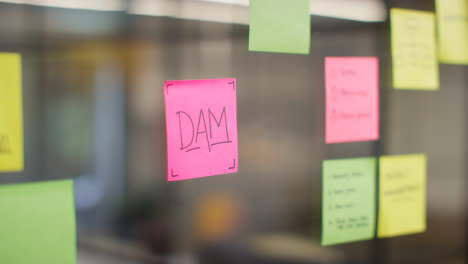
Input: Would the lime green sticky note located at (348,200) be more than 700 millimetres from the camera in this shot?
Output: No.
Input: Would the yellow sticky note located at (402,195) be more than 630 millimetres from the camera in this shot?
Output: No.
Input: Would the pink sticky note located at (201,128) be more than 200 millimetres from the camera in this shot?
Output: Yes.
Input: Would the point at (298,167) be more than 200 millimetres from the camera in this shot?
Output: Yes.
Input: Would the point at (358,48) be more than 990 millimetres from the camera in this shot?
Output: No.
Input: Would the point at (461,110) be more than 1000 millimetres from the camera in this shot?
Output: No.
